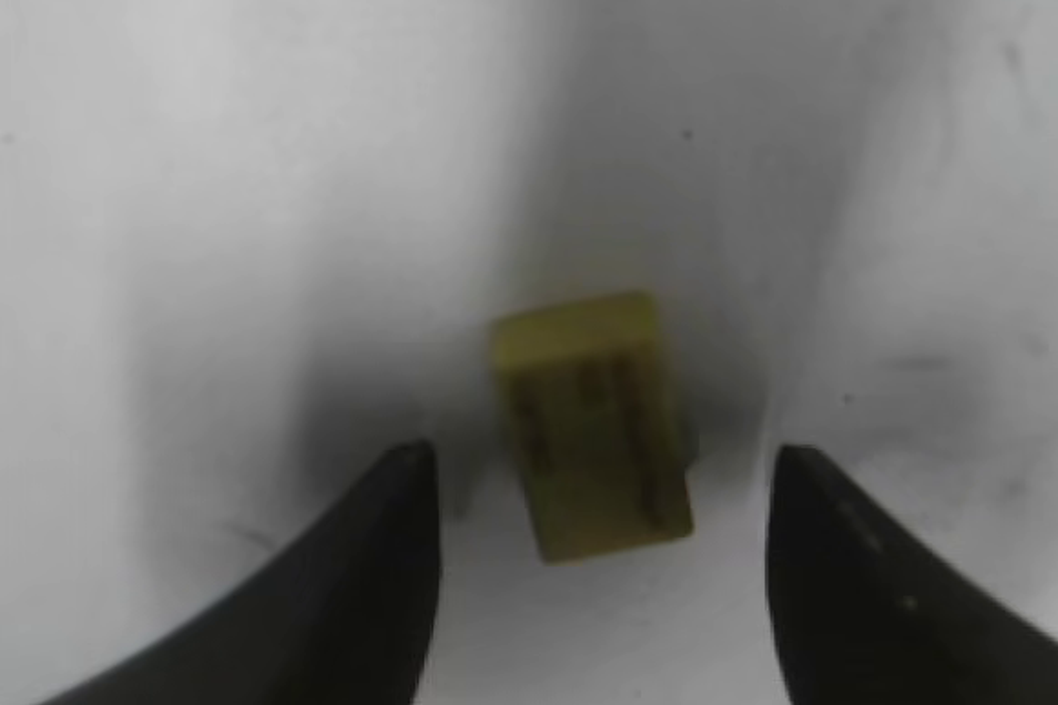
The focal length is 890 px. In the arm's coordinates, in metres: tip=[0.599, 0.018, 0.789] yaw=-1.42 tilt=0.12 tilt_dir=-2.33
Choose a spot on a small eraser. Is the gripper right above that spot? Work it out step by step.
Small eraser: pixel (594, 429)
Spot straight below the gripper: (603, 534)
Gap right in the picture ≈ -0.002 m
Gap up in the picture ≈ 0.016 m
Picture right, in the arm's axes = (cos(yaw), sin(yaw)) = (cos(-1.42), sin(-1.42)) = (0.150, -0.989)
Picture up, in the arm's axes = (-sin(yaw), cos(yaw)) = (0.989, 0.150)
Move = gap right × picture right + gap up × picture up = -0.002 × (0.150, -0.989) + 0.016 × (0.989, 0.150) = (0.016, 0.004) m
New position = tip + move = (0.599, 0.018) + (0.016, 0.004) = (0.615, 0.022) m
Length of the move = √(0.016² + 0.004²) = 0.016 m
Lined up (within 0.02 m)? 0.016 < 0.02, so yes
